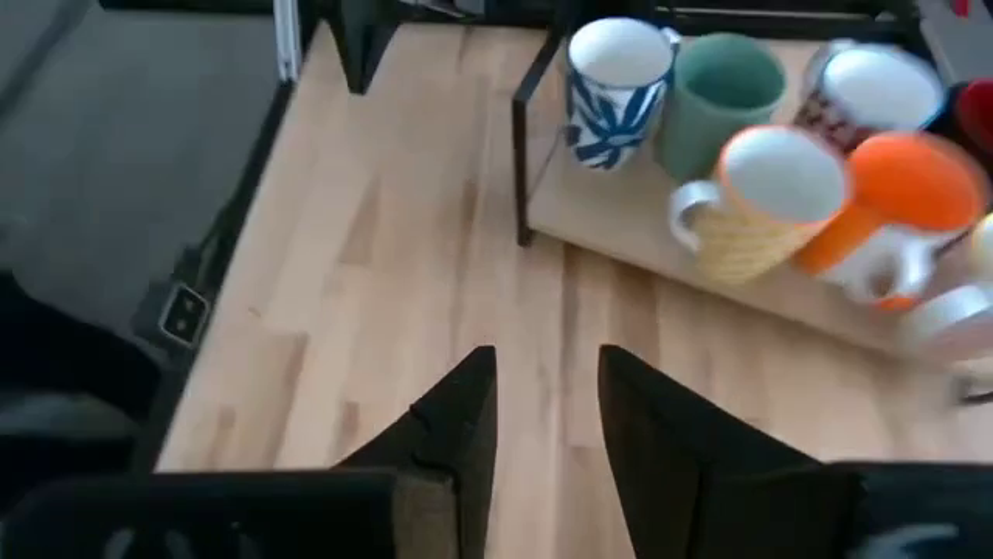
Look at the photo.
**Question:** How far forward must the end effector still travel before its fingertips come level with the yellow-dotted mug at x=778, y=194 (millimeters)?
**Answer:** 253 millimeters

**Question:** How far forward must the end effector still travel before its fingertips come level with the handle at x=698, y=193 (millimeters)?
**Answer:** 247 millimeters

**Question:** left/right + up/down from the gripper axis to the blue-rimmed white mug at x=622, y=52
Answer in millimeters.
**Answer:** right: 82 millimeters; up: 86 millimeters

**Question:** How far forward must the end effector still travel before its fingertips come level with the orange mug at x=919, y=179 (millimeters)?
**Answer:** 255 millimeters

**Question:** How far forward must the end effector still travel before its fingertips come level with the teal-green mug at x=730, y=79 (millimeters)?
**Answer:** 366 millimeters

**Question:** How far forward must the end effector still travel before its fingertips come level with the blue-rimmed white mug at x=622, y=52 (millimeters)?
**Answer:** 344 millimeters

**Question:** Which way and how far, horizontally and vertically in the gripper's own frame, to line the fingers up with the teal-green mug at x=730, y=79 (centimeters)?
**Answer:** right: 18.0 centimeters; up: 6.6 centimeters

